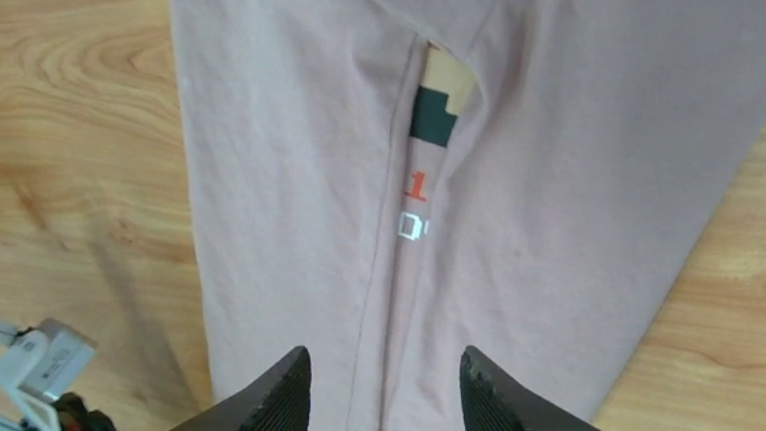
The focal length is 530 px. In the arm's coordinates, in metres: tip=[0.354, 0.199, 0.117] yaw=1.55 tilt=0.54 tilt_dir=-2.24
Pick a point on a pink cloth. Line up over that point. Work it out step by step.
Pink cloth: at (631, 78)
Where the gripper would land: (487, 226)
Error right in the picture ≈ 0.044 m
Error up in the picture ≈ 0.064 m
Picture right, in the arm's axes = (cos(yaw), sin(yaw)) = (cos(1.55), sin(1.55)) = (0.021, 1.000)
Picture up, in the arm's axes = (-sin(yaw), cos(yaw)) = (-1.000, 0.021)
Move = error right · picture right + error up · picture up = 0.044 · (0.021, 1.000) + 0.064 · (-1.000, 0.021) = (-0.063, 0.045) m
Target = tip + move = (0.354, 0.199) + (-0.063, 0.045) = (0.291, 0.244) m
Distance to move = √((-0.063)² + 0.045²) = 0.077 m
Lined up to begin with (within 0.02 m)? 0.077 ≥ 0.02, so no
